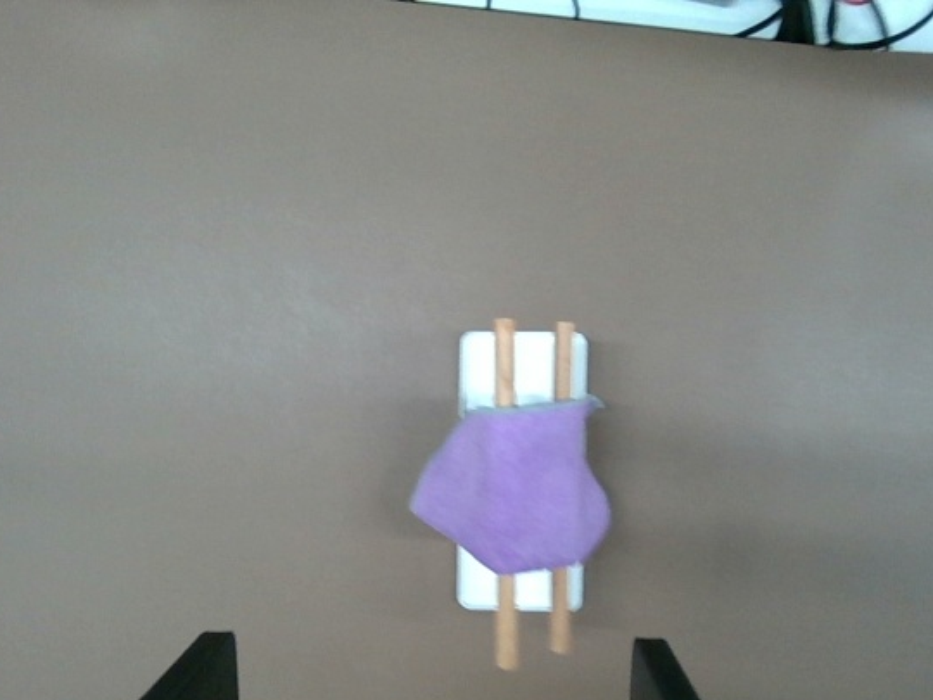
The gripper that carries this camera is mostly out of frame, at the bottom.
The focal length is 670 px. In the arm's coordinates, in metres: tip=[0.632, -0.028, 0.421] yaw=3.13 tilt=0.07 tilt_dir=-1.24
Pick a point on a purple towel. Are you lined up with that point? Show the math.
Purple towel: pixel (510, 488)
Spot straight below the gripper: (475, 506)
Offset right in the picture ≈ 0.024 m
Offset up in the picture ≈ 0.013 m
Picture right, in the arm's axes = (cos(yaw), sin(yaw)) = (cos(3.13), sin(3.13)) = (-1.000, 0.012)
Picture up, in the arm's axes = (-sin(yaw), cos(yaw)) = (-0.012, -1.000)
Move = offset right * picture right + offset up * picture up = 0.024 * (-1.000, 0.012) + 0.013 * (-0.012, -1.000) = (-0.024, -0.013) m
Goal = tip + move = (0.632, -0.028) + (-0.024, -0.013) = (0.608, -0.041) m
Length of the move = sqrt((-0.024)^2 + (-0.013)^2) = 0.027 m
Lined up (within 0.02 m)? 0.027 >= 0.02, so no
